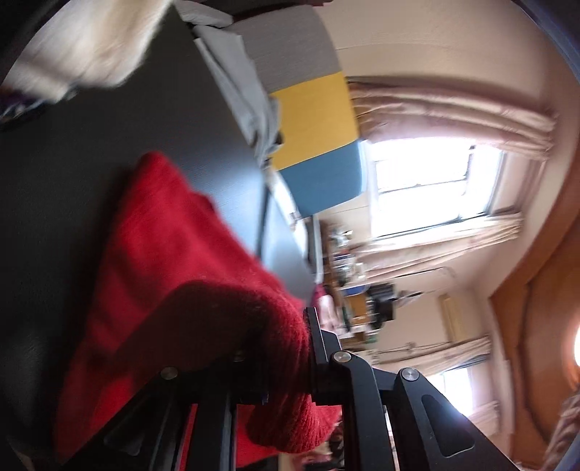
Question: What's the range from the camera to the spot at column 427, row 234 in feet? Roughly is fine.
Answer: 6

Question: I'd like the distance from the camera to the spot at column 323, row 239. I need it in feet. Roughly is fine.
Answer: 6

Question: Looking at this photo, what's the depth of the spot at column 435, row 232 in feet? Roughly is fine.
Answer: 6

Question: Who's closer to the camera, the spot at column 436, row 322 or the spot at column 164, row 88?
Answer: spot at column 164, row 88

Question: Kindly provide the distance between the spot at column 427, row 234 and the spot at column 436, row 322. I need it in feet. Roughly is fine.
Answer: 6

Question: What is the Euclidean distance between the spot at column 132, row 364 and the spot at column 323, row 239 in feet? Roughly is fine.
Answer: 5

